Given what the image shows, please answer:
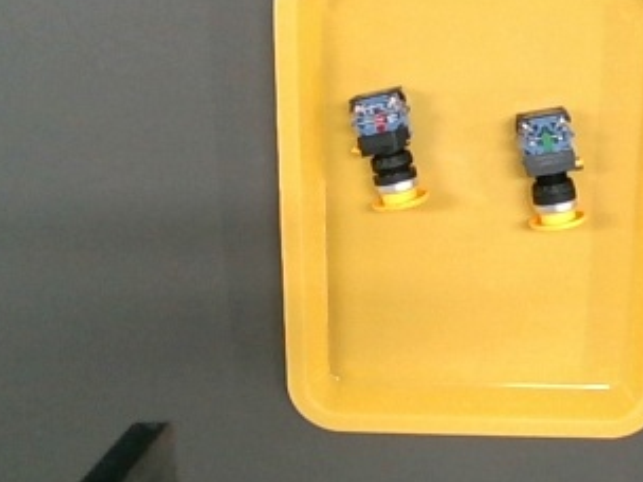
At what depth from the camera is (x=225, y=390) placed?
64.5 centimetres

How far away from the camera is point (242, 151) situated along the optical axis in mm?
581

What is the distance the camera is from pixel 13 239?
0.635 metres

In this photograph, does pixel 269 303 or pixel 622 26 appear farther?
pixel 269 303

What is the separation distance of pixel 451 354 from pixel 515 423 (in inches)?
2.65

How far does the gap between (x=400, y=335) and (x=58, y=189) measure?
26.5cm

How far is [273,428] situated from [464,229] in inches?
8.47

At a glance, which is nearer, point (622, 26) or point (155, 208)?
point (622, 26)

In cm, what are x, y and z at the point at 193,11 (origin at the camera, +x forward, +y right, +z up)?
(55.5, -8.4, 15.4)

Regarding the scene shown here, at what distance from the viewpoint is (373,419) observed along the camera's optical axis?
608 mm

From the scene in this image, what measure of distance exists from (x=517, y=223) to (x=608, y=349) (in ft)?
0.387

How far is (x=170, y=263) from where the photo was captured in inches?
24.37

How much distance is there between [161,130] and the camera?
1.926 feet

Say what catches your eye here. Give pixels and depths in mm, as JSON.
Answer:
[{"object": "yellow tray", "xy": [483, 330], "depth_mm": 592}]

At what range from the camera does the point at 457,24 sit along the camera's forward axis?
524 millimetres

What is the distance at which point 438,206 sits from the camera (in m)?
0.567

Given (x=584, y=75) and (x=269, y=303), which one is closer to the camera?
(x=584, y=75)

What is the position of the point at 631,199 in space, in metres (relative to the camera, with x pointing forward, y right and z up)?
(0.540, 0.213, 0.028)
